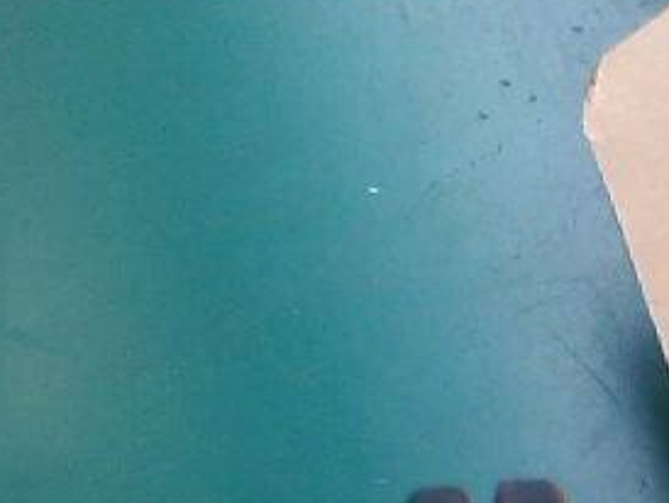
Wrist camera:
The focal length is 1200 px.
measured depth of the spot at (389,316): 35.2 cm
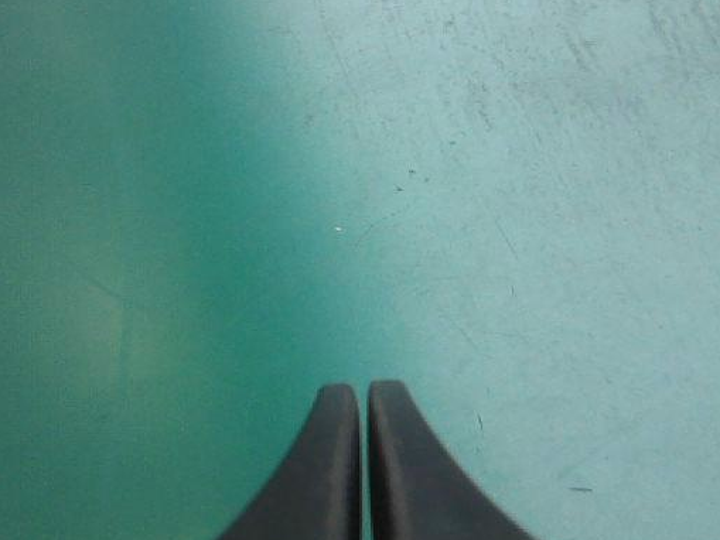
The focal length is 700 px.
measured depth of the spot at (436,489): 8.3 cm
